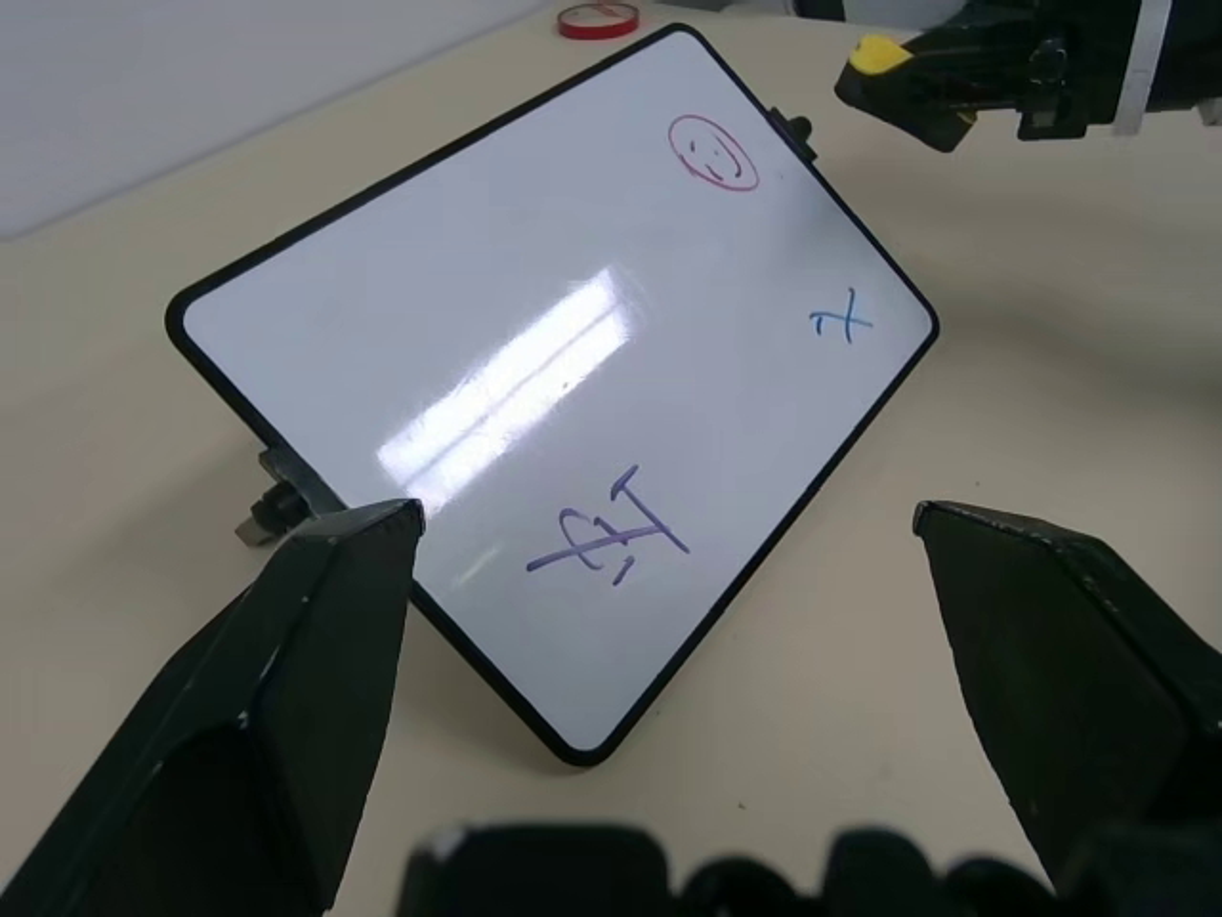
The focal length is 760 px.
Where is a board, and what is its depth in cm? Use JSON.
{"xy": [608, 329], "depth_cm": 30.3}
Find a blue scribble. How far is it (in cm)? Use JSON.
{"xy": [850, 319], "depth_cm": 36.9}
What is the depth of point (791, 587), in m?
0.300
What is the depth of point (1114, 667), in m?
0.066
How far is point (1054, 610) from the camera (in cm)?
7.5
